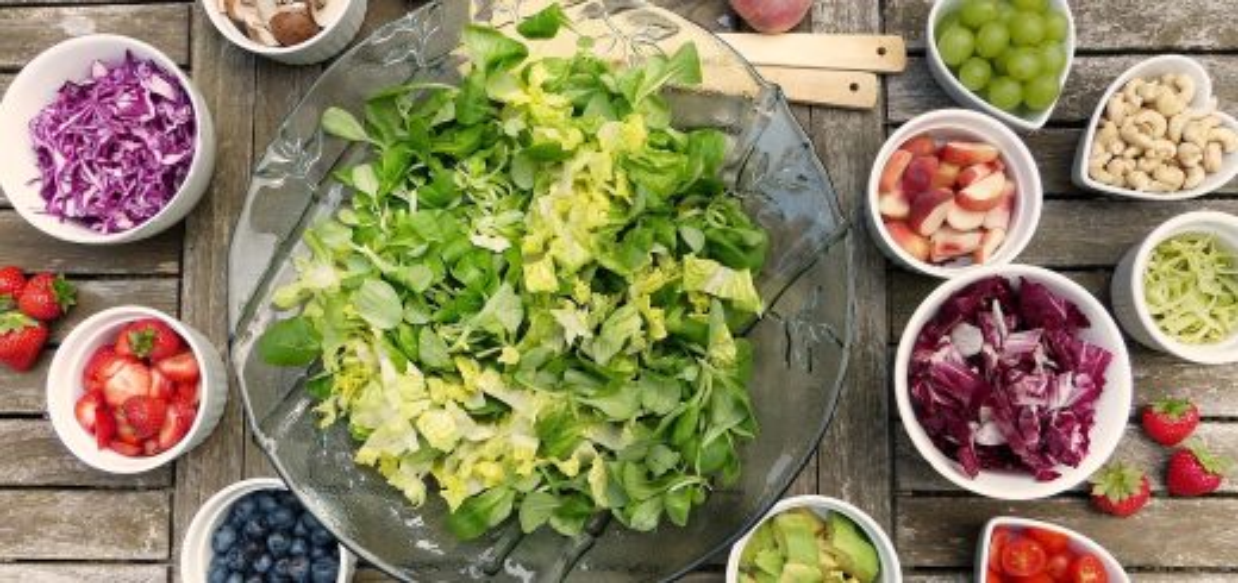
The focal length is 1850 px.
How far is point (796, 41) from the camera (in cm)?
100.3
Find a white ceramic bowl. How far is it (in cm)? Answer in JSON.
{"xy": [1103, 405], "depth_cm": 94.9}
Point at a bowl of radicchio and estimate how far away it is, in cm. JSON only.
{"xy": [1013, 381], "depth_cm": 93.8}
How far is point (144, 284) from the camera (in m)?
1.03
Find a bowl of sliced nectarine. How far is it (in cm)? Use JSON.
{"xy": [953, 193], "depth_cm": 96.9}
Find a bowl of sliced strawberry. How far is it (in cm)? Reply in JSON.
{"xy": [134, 389], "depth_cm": 99.5}
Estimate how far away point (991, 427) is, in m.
0.94
